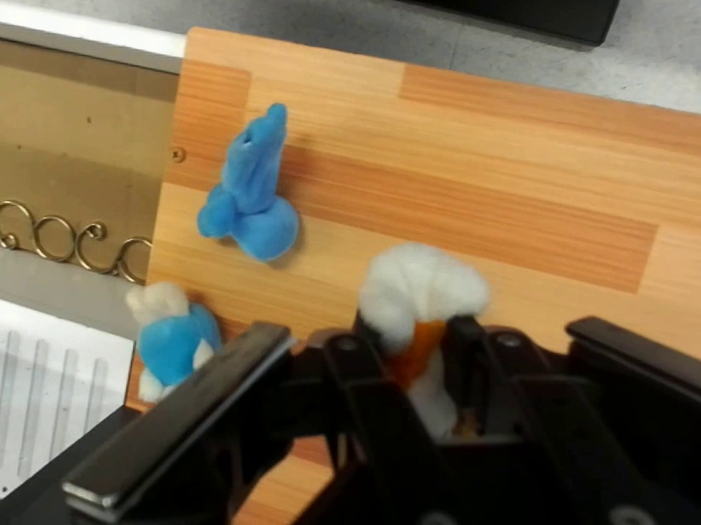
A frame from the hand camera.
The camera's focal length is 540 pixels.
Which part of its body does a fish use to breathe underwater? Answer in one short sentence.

A fish breathes with its gills.

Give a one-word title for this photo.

Gripping

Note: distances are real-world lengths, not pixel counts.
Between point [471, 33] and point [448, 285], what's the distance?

~732 mm

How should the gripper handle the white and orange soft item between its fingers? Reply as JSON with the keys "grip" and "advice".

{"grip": "gentle", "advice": "Close the fingers softly around the middle, then lift slowly so it doesn't slip."}

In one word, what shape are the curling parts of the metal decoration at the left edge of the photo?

Spiral

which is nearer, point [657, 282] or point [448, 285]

Point [448, 285] is closer to the camera.

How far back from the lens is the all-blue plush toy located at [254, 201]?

I'd say 235 mm.

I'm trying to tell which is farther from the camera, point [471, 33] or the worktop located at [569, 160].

That would be point [471, 33].

